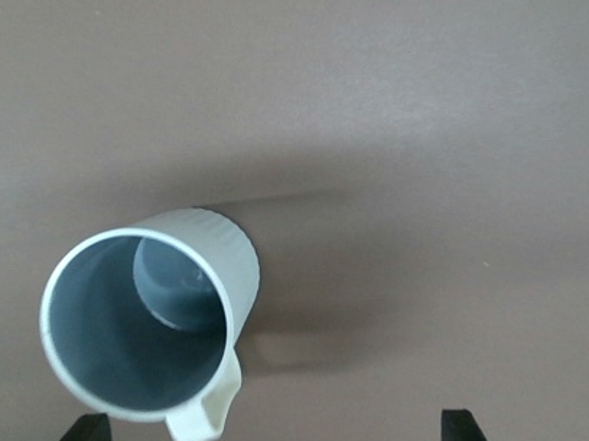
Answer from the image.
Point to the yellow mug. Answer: Yellow mug not visible
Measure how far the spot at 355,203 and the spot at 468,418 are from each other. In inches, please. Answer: About 7.4 in
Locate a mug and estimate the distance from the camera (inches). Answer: 149,317, 13.1 in
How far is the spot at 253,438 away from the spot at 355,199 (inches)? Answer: About 6.3 in
